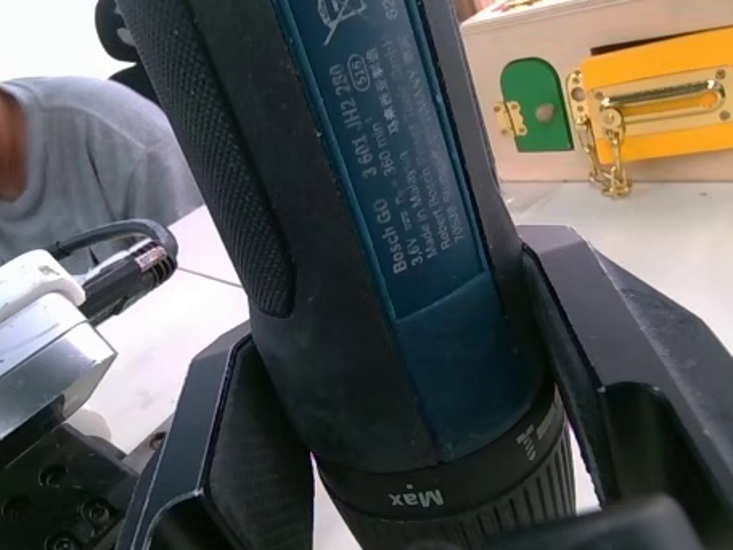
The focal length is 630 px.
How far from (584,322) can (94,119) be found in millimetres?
892

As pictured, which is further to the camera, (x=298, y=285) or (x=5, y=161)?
(x=5, y=161)

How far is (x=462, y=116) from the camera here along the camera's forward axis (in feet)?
0.219

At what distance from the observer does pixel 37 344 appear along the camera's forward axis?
0.391 ft

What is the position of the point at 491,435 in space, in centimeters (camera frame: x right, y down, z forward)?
(1.5, 1.9, 7.5)

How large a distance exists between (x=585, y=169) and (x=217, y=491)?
416mm

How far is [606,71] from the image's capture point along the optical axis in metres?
0.372

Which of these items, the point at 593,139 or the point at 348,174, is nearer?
the point at 348,174

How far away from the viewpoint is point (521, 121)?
1.446ft

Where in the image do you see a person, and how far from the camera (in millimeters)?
[16, 187], 847 millimeters

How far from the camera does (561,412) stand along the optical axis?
3.24 inches

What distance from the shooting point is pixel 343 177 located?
0.062 m

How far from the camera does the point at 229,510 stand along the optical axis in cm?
6.3

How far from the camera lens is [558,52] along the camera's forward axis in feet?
1.308

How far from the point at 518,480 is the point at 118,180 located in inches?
33.90

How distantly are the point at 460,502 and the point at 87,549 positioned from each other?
0.089m

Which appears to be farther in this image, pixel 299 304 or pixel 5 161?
pixel 5 161

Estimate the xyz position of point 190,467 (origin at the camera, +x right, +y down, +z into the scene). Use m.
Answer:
(-0.018, 0.020, 0.064)
